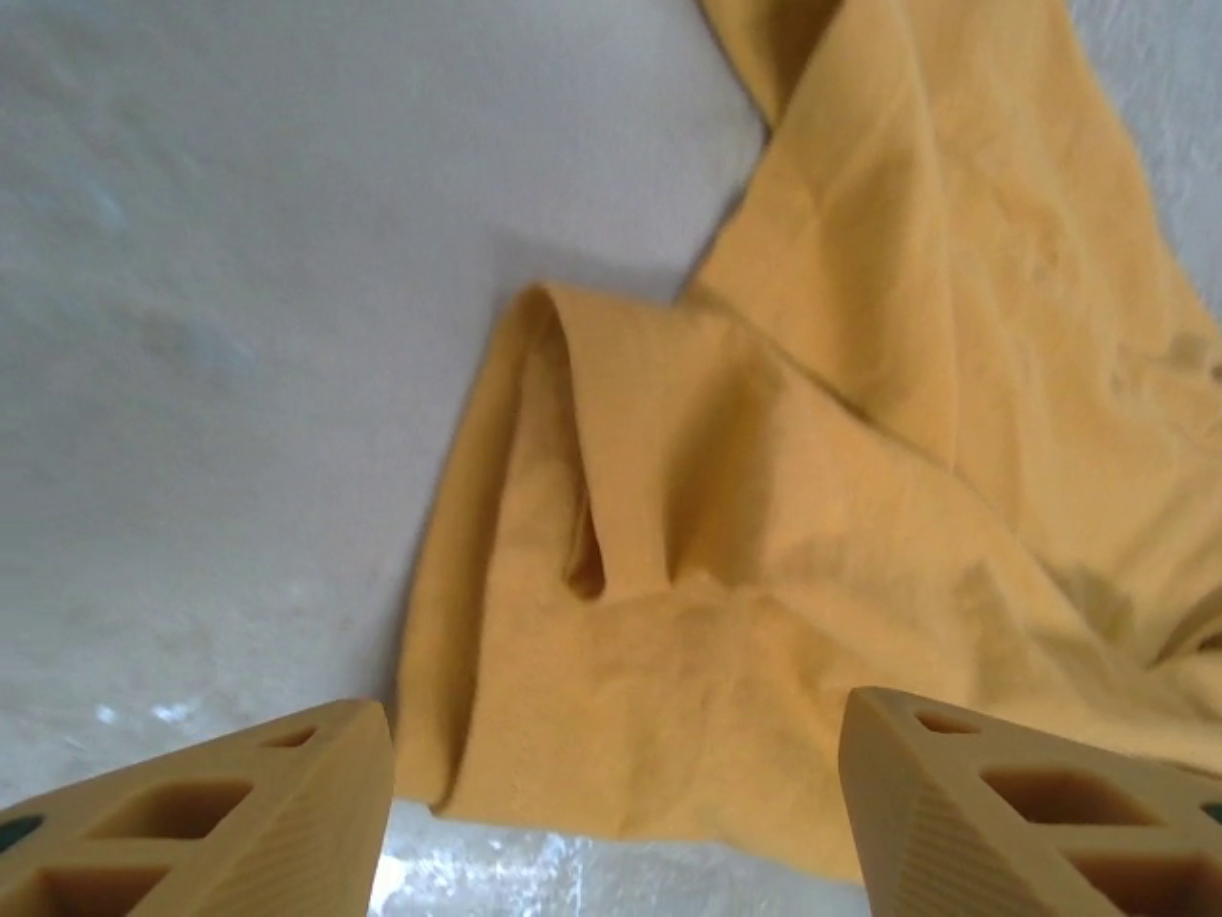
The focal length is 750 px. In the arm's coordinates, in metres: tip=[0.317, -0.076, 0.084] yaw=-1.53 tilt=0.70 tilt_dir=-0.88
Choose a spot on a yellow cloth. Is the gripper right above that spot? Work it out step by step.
Yellow cloth: at (909, 447)
Spot straight below the gripper: (432, 614)
Gap right in the image ≈ 0.131 m
Gap up in the image ≈ 0.031 m
Image right, in the arm's axes = (cos(yaw), sin(yaw)) = (cos(-1.53), sin(-1.53)) = (0.041, -0.999)
Image up, in the arm's axes = (-sin(yaw), cos(yaw)) = (0.999, 0.041)
Move = gap right × image right + gap up × image up = 0.131 × (0.041, -0.999) + 0.031 × (0.999, 0.041) = (0.036, -0.130) m
New position = tip + move = (0.317, -0.076) + (0.036, -0.130) = (0.353, -0.206) m
Distance to move = √(0.036² + (-0.130)²) = 0.135 m
Lined up (within 0.02 m)? 0.135 ≥ 0.02, so no
